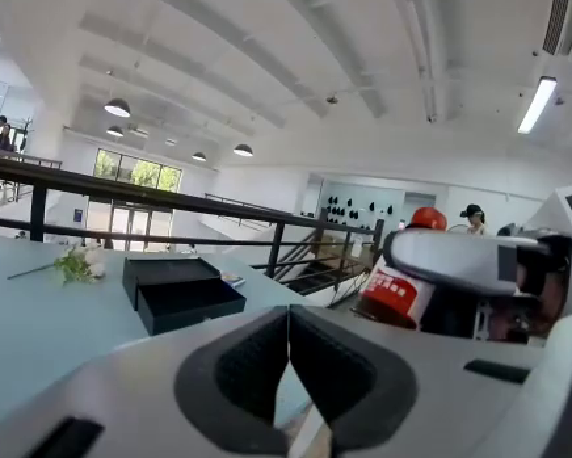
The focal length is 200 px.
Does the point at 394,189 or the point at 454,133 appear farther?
the point at 394,189

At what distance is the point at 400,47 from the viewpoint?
1864 mm

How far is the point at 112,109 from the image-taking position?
2292mm

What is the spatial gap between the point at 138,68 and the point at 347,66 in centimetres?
418.2

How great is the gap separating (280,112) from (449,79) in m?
3.84

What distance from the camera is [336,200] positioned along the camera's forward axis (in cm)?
602.8

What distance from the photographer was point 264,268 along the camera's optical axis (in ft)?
4.87

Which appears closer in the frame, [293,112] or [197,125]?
[293,112]

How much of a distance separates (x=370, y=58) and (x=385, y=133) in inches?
72.16

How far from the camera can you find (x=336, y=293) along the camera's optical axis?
2560 millimetres

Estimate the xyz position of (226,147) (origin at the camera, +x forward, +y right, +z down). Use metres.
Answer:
(6.418, -2.099, -2.828)

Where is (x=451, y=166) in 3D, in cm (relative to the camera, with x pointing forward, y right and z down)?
(303.8, 320.6, -115.4)

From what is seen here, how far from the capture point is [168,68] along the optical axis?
2.92 m

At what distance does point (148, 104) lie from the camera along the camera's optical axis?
13.196ft

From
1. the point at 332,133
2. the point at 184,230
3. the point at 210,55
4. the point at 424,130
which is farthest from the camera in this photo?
the point at 184,230

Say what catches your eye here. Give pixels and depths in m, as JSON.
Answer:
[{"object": "box", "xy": [180, 294], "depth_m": 0.470}]

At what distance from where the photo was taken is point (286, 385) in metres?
0.30

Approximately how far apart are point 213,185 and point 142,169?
231.3 centimetres
